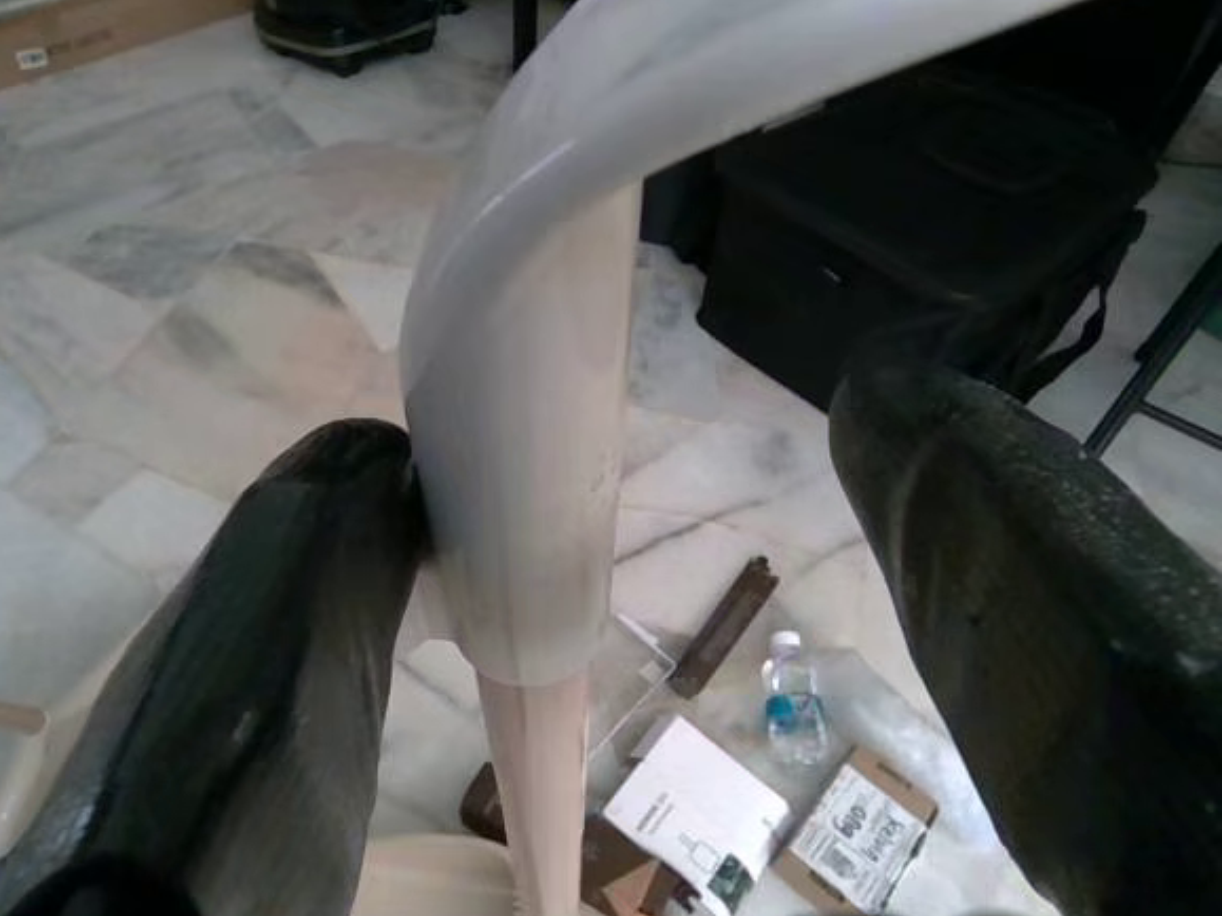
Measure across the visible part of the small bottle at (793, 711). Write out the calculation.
Real span ≈ 12.0 cm
Endpoints: (777, 632), (804, 764)
Span in the image = √((804 - 777)² + (764 - 632)²) = 135 px
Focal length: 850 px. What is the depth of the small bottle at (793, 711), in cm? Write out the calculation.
Distance from the camera = focal length · real span / span in the image = 850 · 12.0 / 135 = 75.6 cm
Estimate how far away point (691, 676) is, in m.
0.78
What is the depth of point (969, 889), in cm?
68.6
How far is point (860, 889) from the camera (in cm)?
65.0
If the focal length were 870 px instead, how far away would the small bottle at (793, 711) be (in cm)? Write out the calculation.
Distance from the camera = focal length · real span / span in the image = 870 · 12.0 / 135 = 77.3 cm
